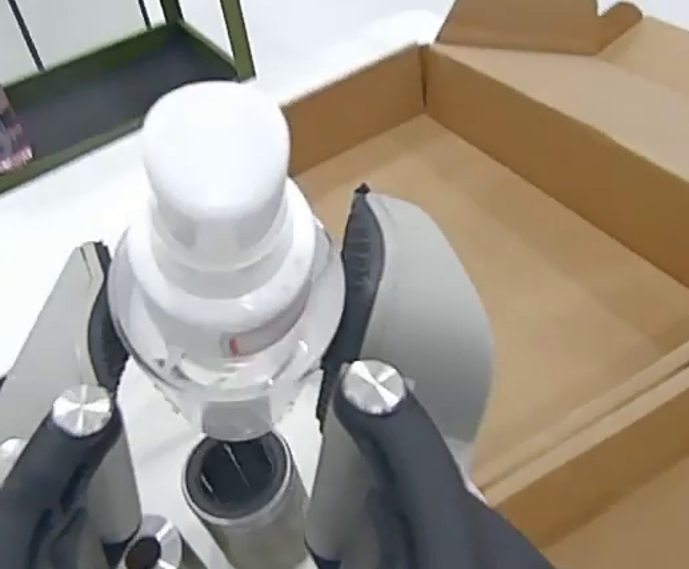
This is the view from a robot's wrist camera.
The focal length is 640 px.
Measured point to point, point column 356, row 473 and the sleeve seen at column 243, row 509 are 20 cm apart.
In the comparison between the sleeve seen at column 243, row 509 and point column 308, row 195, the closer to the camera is the sleeve seen at column 243, row 509.
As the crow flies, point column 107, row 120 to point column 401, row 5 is 144 cm.
